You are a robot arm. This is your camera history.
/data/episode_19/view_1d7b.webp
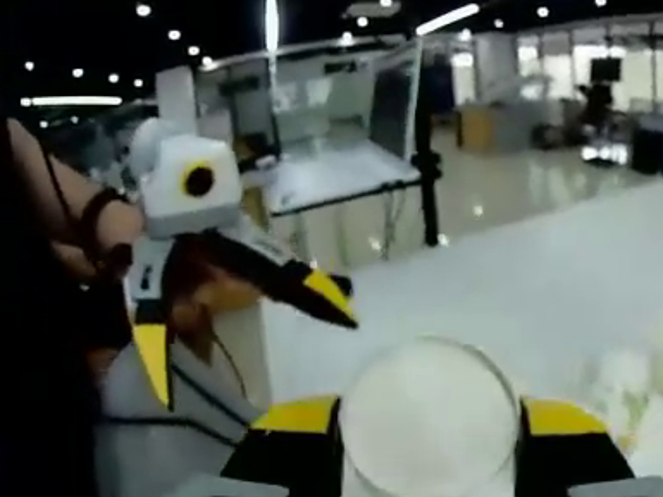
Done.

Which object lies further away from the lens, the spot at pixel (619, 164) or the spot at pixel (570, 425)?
spot at pixel (619, 164)
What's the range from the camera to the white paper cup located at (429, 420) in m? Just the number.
0.09
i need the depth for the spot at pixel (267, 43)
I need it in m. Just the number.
4.97
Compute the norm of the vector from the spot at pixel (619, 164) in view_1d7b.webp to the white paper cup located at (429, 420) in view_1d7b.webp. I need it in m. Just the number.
5.01
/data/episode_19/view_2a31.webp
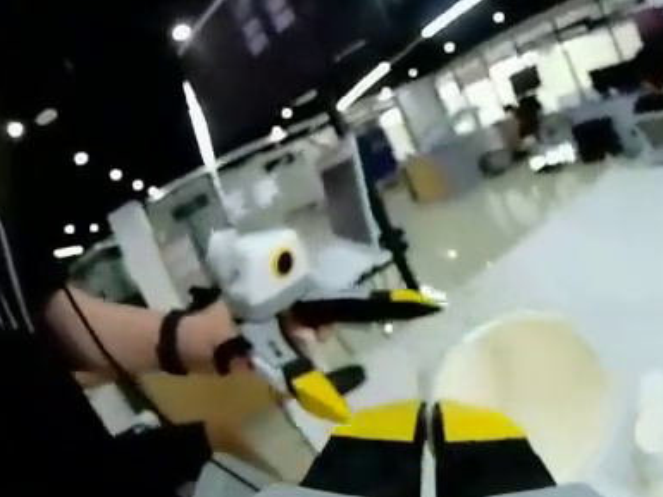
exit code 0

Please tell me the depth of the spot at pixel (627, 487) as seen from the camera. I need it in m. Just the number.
0.20
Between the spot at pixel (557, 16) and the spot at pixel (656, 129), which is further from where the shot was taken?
spot at pixel (557, 16)
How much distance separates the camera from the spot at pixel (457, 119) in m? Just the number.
5.14
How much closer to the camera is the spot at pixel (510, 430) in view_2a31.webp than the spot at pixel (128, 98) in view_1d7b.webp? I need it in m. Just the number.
5.36
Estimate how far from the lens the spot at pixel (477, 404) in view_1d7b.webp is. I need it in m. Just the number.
0.09
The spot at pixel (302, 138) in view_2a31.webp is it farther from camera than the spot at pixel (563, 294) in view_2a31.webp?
yes
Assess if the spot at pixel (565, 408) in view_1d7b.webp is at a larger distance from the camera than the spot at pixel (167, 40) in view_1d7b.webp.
no
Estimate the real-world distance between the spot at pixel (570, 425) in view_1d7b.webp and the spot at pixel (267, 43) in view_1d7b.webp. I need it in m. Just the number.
5.94
